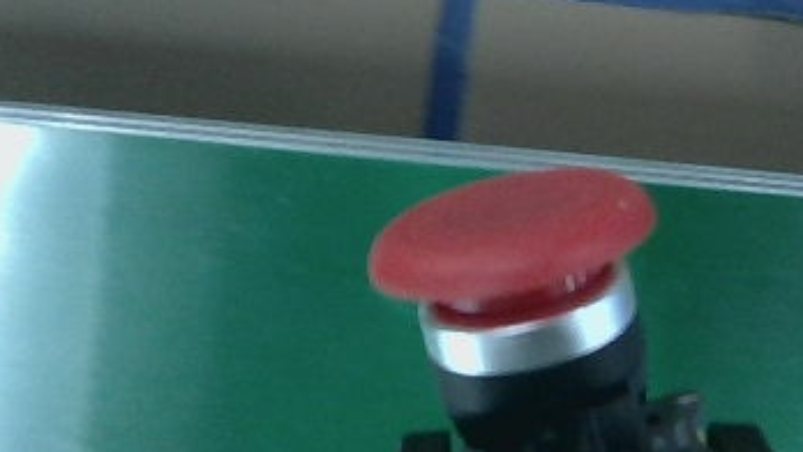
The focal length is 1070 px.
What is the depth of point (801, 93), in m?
0.292
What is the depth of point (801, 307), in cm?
22.7
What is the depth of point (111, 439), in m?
0.226
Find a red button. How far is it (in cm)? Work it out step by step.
Location: (515, 254)
Edge pixels: (371, 266), (657, 215)
Size in the image = sqrt((657 - 371)^2 + (266 - 215)^2) = 291 px
Physical size ≈ 3.9 cm
Depth = focal length * physical size / size in the image = 1070 * 3.9 / 291 = 14.3 cm
